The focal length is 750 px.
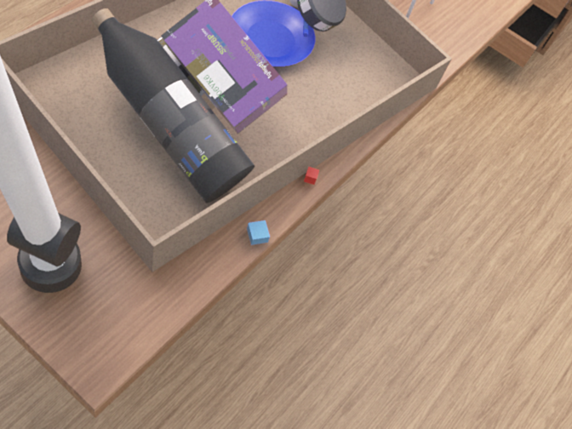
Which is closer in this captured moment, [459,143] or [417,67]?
[417,67]

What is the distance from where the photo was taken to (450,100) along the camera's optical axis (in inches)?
83.36

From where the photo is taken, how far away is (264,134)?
46.38 inches

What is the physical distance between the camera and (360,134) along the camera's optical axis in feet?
3.952

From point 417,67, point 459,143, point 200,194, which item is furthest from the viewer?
point 459,143

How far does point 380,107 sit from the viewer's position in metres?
1.173

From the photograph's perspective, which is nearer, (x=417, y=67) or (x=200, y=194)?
(x=200, y=194)

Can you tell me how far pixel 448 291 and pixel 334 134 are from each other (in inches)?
31.75

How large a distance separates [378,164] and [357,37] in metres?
0.667

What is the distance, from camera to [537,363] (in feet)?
5.717

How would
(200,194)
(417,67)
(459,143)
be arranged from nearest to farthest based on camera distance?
(200,194)
(417,67)
(459,143)

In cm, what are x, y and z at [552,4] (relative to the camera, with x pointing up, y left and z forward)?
(53.9, -68.6, 192.2)

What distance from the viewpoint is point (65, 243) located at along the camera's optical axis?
0.913 meters

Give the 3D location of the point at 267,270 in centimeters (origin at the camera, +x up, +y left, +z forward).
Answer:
(-12.9, 4.2, 174.1)

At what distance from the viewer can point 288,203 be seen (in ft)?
3.690

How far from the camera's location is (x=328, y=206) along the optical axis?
6.106 ft

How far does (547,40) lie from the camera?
230.0 centimetres

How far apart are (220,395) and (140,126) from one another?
0.674 meters

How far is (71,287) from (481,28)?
0.882 meters

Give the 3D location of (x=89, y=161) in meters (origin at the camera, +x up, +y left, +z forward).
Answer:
(0.078, 0.286, 1.097)

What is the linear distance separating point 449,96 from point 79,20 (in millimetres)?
1239

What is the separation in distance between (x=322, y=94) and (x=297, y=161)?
0.642 ft
